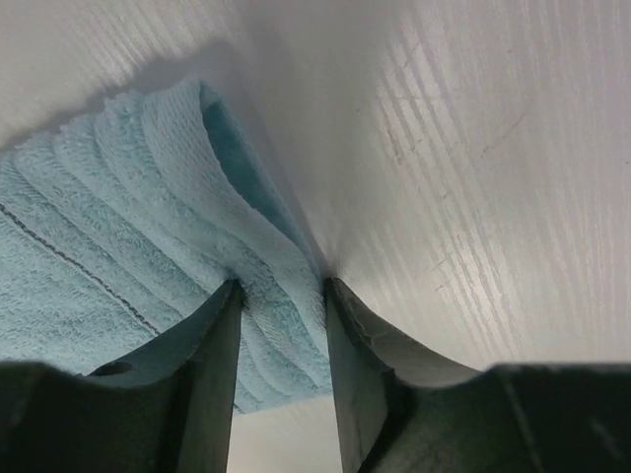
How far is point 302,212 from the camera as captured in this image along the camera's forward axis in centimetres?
13.2

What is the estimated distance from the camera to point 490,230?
138 mm

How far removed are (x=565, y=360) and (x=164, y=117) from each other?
0.604 ft

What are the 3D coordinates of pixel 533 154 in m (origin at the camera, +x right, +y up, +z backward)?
(0.060, 0.023, -0.121)

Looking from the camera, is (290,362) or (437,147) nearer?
(437,147)

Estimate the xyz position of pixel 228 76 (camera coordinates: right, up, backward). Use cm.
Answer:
(-2.2, 4.0, -10.4)

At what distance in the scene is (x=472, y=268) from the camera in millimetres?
149

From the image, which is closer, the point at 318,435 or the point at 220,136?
the point at 220,136

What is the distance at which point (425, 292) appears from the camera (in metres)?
0.156

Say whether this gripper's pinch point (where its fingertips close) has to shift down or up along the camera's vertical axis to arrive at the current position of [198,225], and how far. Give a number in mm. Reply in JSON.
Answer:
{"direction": "up", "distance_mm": 21}

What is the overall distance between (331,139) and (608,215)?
3.53 inches

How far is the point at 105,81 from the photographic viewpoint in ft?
0.339

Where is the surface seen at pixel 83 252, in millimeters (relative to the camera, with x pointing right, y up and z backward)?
(-75, -5, -132)

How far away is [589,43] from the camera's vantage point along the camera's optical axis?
103 mm

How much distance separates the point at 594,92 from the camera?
11.0 cm

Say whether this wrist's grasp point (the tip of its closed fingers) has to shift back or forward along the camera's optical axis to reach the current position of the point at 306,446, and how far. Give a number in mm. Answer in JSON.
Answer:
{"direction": "forward", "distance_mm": 90}

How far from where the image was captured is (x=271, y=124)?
113 millimetres

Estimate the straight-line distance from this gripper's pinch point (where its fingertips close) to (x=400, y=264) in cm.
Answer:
4.1

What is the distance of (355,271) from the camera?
14.9 centimetres

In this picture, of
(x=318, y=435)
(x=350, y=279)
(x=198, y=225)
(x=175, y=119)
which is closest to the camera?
(x=175, y=119)

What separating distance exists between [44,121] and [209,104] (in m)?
0.047

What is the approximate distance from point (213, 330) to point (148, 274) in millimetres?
57

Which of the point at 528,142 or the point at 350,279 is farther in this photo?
the point at 350,279

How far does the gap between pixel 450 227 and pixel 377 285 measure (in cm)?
3.3

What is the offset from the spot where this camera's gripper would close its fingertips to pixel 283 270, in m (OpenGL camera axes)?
(0.001, 0.006, 0.010)

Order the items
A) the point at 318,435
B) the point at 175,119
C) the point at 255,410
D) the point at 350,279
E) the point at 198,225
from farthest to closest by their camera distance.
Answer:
the point at 318,435
the point at 255,410
the point at 350,279
the point at 198,225
the point at 175,119

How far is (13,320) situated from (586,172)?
199mm
